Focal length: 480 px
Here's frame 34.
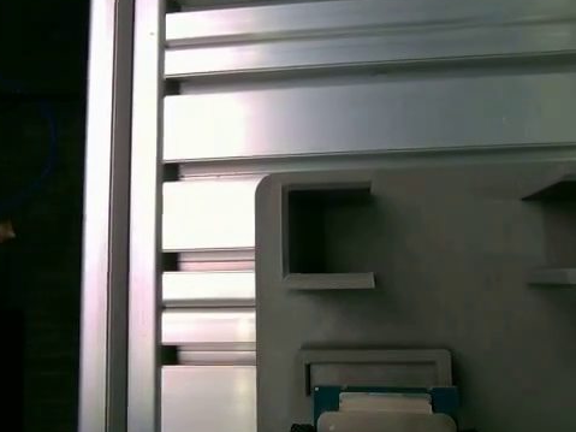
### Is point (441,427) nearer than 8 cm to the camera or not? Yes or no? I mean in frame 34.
no

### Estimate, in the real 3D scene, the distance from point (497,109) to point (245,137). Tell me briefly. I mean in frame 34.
Best guess: 10.8 cm.

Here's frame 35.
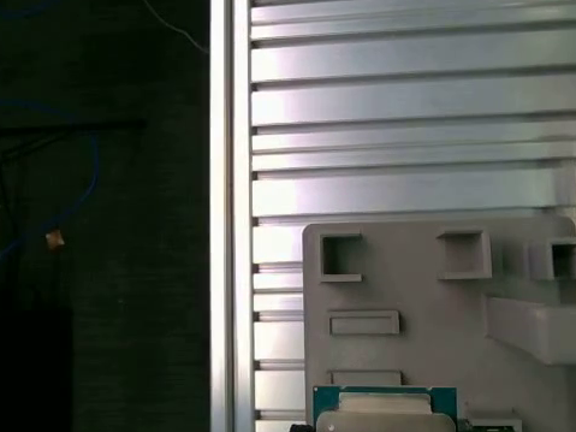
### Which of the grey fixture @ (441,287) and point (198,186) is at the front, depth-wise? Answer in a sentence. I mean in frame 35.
The grey fixture @ (441,287) is nearer.

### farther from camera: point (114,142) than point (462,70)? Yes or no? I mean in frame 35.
yes

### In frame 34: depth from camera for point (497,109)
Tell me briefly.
Somewhere near 19.8 cm.

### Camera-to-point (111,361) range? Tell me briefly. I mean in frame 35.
About 132.9 cm from the camera.

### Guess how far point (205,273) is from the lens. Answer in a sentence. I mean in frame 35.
I'd say 131.5 cm.

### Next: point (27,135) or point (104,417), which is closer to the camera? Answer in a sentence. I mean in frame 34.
Point (104,417) is nearer the lens.

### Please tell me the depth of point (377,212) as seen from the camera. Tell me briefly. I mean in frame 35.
40.6 cm or so.

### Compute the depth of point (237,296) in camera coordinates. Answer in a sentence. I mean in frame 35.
I'd say 41.4 cm.

